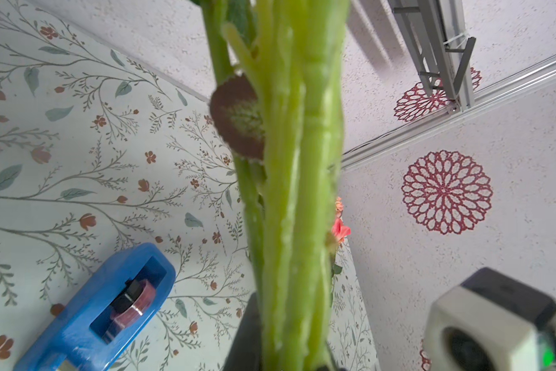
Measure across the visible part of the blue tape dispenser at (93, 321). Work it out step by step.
Physical size ≈ 5.9 cm
Edge pixels: (69, 301), (125, 348)
Apparent size = √((125 − 69)² + (348 − 301)²) = 73 px
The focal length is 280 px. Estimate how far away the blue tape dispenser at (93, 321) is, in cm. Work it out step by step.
Distance from the camera = focal length × physical size / apparent size = 280 × 5.9 / 73 = 22.6 cm
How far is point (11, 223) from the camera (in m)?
0.23
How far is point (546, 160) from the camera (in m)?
0.63
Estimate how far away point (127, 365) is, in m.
0.25
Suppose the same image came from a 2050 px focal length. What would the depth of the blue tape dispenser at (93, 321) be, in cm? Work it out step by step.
Distance from the camera = focal length × physical size / apparent size = 2050 × 5.9 / 73 = 165.7 cm
